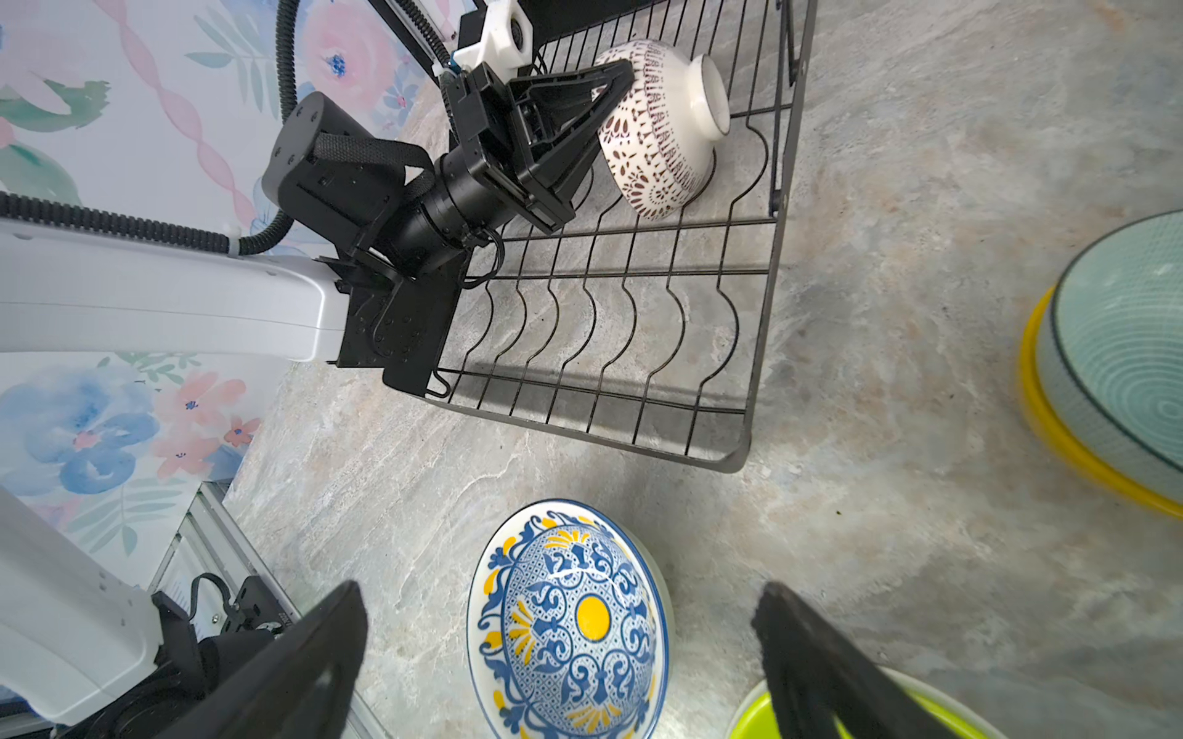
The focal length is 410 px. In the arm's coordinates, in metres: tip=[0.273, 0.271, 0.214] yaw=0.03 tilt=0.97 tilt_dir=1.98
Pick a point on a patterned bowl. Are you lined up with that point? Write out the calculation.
Patterned bowl: at (569, 635)
Where the gripper would land, going straight down: (719, 579)
Error right in the image ≈ -0.089 m
Error up in the image ≈ -0.030 m
Image right, in the arm's axes = (cos(yaw), sin(yaw)) = (cos(0.03), sin(0.03)) = (1.000, 0.030)
Image up, in the arm's axes = (-sin(yaw), cos(yaw)) = (-0.030, 1.000)
Move = error right × image right + error up × image up = -0.089 × (1.000, 0.030) + (-0.030) × (-0.030, 1.000) = (-0.088, -0.033) m
Goal = tip + move = (0.273, 0.271) + (-0.088, -0.033) = (0.185, 0.238) m
Length of the move = √((-0.088)² + (-0.033)²) = 0.094 m
Lined up (within 0.02 m)? 0.094 ≥ 0.02, so no
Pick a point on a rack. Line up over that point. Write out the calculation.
Rack: at (605, 345)
Where the gripper would land, going straight down: (719, 579)
Error right in the image ≈ -0.066 m
Error up in the image ≈ 0.162 m
Image right, in the arm's axes = (cos(yaw), sin(yaw)) = (cos(0.03), sin(0.03)) = (1.000, 0.030)
Image up, in the arm's axes = (-sin(yaw), cos(yaw)) = (-0.030, 1.000)
Move = error right × image right + error up × image up = -0.066 × (1.000, 0.030) + 0.162 × (-0.030, 1.000) = (-0.071, 0.160) m
Goal = tip + move = (0.273, 0.271) + (-0.071, 0.160) = (0.202, 0.431) m
Length of the move = √((-0.071)² + 0.160²) = 0.175 m
Lined up already (within 0.02 m)? 0.175 ≥ 0.02, so no
